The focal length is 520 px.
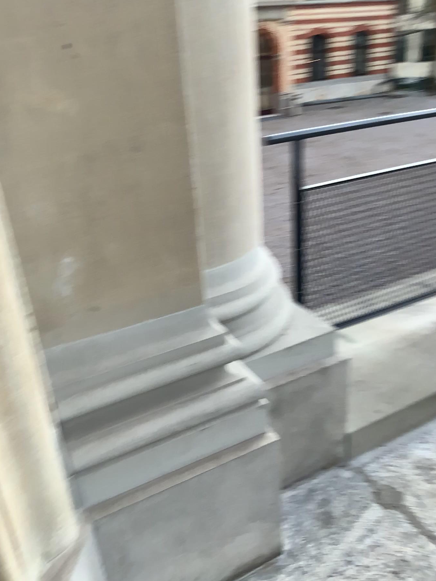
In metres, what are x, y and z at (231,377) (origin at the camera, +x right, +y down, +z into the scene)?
(0.04, 0.23, 1.39)

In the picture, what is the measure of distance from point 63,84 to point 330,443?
1.47 metres

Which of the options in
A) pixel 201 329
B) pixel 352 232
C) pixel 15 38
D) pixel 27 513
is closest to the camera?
pixel 15 38

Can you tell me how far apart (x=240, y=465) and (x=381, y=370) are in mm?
1054

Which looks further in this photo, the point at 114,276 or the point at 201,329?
the point at 201,329

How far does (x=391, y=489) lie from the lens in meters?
1.85

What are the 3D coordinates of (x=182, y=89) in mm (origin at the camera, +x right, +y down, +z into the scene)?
(-76, -429, 1097)

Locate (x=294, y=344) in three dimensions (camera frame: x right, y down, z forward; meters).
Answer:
(0.25, 0.17, 1.68)

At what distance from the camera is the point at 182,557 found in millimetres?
1461

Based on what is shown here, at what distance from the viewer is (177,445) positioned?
4.41 ft

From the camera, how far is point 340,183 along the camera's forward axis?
6.56 ft

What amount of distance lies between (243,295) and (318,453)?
70 centimetres

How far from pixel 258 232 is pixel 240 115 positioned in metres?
0.35

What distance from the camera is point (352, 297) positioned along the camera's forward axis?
227cm

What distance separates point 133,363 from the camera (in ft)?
4.18

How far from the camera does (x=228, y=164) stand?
146 centimetres

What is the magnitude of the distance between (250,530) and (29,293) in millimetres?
999

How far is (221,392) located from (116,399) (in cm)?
27

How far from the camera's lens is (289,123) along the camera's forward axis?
161 cm

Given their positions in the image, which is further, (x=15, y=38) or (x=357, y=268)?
(x=357, y=268)

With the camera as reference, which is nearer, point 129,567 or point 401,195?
point 129,567

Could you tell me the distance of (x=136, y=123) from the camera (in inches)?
43.0

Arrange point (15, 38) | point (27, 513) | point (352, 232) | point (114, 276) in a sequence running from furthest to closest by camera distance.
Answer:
point (352, 232) > point (114, 276) > point (27, 513) > point (15, 38)
